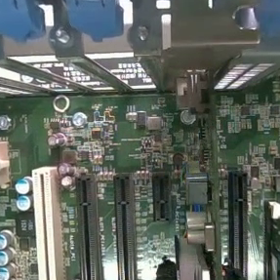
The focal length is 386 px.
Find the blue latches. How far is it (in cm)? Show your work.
Pixel: (93, 7)
Edges: (67, 13), (121, 7)
Size in pixels = sqrt((121 - 67)^2 + (13 - 7)^2) = 54 px
Actual size ≈ 1.2 cm
Depth = focal length * actual size / size in pixels = 386 * 1.2 / 54 = 8.6 cm
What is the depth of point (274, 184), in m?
0.210
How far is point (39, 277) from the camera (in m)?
0.202
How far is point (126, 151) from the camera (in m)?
0.209
